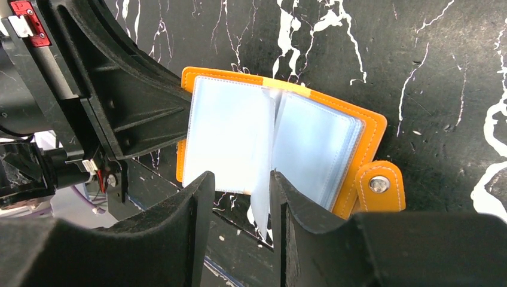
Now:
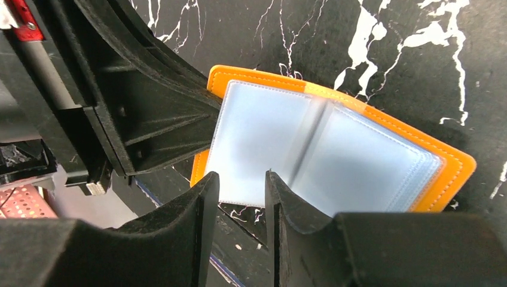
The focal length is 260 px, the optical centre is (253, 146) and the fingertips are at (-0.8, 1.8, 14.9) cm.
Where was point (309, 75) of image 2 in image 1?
[253, 68]
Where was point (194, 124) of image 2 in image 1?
[171, 115]
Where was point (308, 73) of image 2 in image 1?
[252, 66]
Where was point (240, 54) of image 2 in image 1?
[201, 62]
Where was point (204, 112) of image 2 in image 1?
[179, 105]
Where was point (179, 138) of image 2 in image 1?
[160, 129]
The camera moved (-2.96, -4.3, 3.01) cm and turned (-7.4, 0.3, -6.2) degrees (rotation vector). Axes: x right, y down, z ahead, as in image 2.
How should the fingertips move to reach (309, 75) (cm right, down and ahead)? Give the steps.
Same point in image 1: (253, 68)
Lens distortion: small
Corrected for the turn = (253, 68) rotated by (7.4, -0.3, 6.2) degrees = (262, 30)
Parallax in x = 262 - 309 = -47 px
Pixels from centre = 262 - 253 = 9 px
Depth = (focal length * move right - pixels from centre * move ahead) / parallax = (260 * (-2.96) - 9 * 3.01) / (-47) = (-769.6 - 27.09) / (-47) = -796.69 / (-47) = 17.0 cm
Right of the camera = (x - centre x) * depth / focal length = (309 - 253) * 17.0 / 260 = 3.7 cm
Down from the camera = (y - centre y) * depth / focal length = (75 - 146) * 17.0 / 260 = -4.6 cm
Offset = (right, down, depth) - fingertips = (3.7, -4.6, 17.0) - (-0.8, 1.8, 14.9) = (4.5, -6.4, 2.1) cm
Between the fingers? no
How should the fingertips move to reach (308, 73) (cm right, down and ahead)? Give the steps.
Same point in image 1: (252, 66)
Lens distortion: small
Corrected for the turn = (252, 66) rotated by (7.4, -0.3, 6.2) degrees = (262, 28)
Parallax in x = 262 - 308 = -46 px
Pixels from centre = 262 - 253 = 9 px
Depth = (focal length * move right - pixels from centre * move ahead) / parallax = (260 * (-2.96) - 9 * 3.01) / (-46) = (-769.6 - 27.09) / (-46) = -796.69 / (-46) = 17.3 cm
Right of the camera = (x - centre x) * depth / focal length = (308 - 253) * 17.3 / 260 = 3.7 cm
Down from the camera = (y - centre y) * depth / focal length = (73 - 146) * 17.3 / 260 = -4.9 cm
Offset = (right, down, depth) - fingertips = (3.7, -4.9, 17.3) - (-0.8, 1.8, 14.9) = (4.5, -6.7, 2.4) cm
Between the fingers? no
